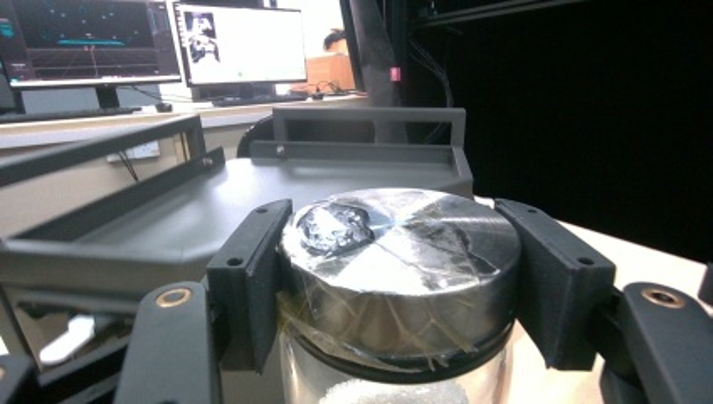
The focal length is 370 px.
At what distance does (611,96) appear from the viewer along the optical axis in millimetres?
1122

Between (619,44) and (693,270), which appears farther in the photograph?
(619,44)

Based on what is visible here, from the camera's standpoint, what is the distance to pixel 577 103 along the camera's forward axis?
1.208 m

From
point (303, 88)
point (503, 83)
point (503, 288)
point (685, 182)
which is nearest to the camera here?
point (503, 288)

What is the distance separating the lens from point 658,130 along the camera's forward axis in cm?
104.6

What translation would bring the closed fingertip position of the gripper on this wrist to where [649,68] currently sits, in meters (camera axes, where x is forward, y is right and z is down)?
(0.910, 0.820, -0.387)

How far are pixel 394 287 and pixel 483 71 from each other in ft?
5.220

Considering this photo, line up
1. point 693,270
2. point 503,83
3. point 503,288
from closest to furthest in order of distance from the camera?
point 503,288
point 693,270
point 503,83

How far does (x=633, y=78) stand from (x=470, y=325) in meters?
1.327

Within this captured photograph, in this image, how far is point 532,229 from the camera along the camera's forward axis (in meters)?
0.084

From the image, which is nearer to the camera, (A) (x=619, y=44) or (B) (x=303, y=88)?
(A) (x=619, y=44)

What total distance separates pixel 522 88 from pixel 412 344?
1495mm

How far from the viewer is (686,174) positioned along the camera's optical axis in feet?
3.338

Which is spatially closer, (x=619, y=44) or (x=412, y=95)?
(x=619, y=44)

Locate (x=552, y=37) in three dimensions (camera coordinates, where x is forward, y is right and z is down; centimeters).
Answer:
(122.4, 66.2, -55.6)

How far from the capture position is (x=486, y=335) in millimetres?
72

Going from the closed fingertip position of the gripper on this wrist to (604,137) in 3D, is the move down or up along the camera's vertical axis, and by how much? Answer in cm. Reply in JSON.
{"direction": "up", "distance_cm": 21.8}

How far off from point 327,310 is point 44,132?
154.7 cm

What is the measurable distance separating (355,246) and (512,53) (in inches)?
59.71

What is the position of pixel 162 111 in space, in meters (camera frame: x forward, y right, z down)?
(1.537, -0.820, -0.383)

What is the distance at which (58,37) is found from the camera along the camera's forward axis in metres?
1.452

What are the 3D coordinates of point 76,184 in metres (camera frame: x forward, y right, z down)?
(1.303, -1.006, -0.066)

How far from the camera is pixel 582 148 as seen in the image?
1230 mm

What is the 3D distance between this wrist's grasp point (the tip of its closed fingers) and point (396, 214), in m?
0.020

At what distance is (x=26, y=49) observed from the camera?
1.408 m

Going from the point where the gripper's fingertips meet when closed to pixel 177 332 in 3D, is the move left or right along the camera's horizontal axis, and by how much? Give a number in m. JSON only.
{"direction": "left", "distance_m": 0.038}

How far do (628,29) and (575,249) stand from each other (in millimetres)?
1320
